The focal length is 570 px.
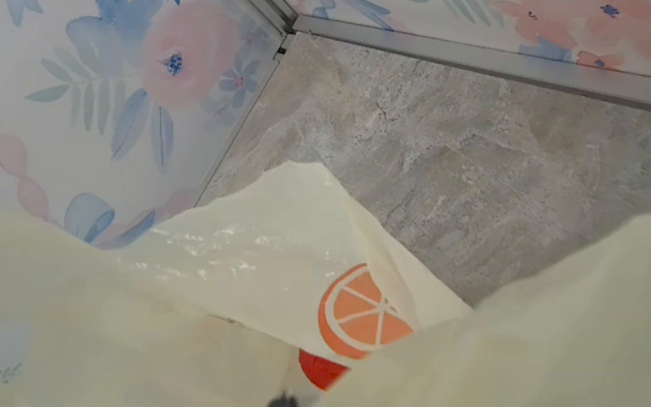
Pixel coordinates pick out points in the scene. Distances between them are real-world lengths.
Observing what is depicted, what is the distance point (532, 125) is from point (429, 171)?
96 millimetres

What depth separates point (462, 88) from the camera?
0.538 m

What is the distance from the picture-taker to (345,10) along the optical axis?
66.7cm

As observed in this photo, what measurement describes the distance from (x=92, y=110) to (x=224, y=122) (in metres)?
0.186

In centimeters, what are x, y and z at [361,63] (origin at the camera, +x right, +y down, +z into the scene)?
(3.8, -14.9, 63.0)

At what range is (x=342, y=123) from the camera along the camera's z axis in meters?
0.613

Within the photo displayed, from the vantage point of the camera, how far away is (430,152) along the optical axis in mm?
532

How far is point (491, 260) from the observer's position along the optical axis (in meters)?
0.464

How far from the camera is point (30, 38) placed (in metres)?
0.579

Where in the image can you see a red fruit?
[320,371]

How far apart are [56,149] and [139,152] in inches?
4.07

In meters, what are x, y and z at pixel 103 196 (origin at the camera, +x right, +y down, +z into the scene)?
(-0.275, -0.011, 0.695)

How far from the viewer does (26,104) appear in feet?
1.965

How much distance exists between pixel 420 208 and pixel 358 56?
20.6 centimetres

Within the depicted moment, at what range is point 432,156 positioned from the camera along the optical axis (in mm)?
530
